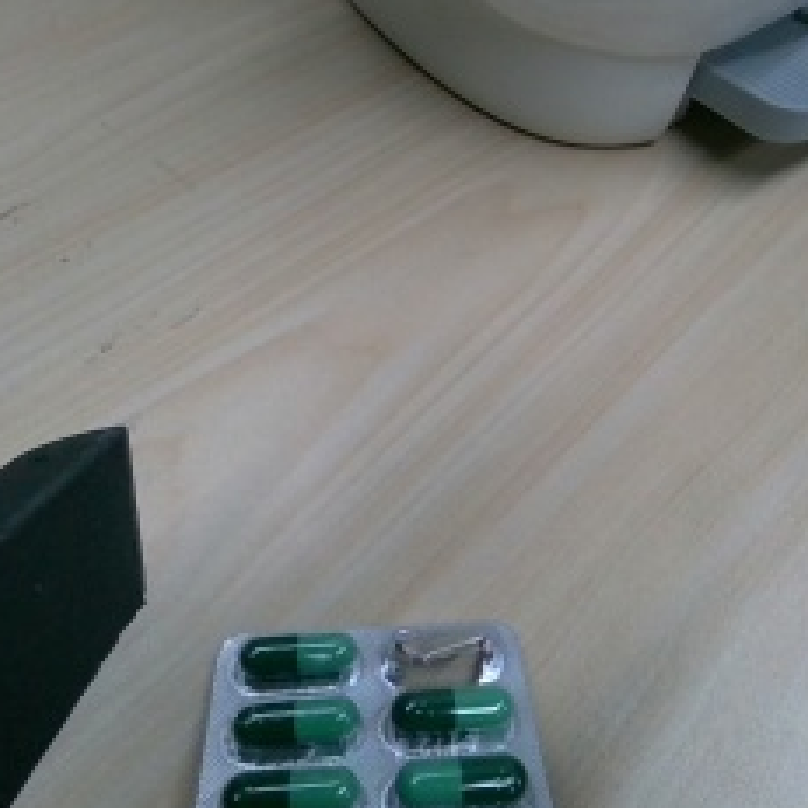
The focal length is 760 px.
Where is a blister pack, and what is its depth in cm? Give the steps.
Location: (376, 718)
Edges: (208, 724), (533, 724)
Size in pixels = 533 - 208 = 325 px
Actual size: about 5.8 cm
Distance = focal length * actual size / size in pixels = 760 * 5.8 / 325 = 13.6 cm
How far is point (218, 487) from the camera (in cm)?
16.5
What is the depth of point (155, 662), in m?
0.144
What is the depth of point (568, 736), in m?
0.141
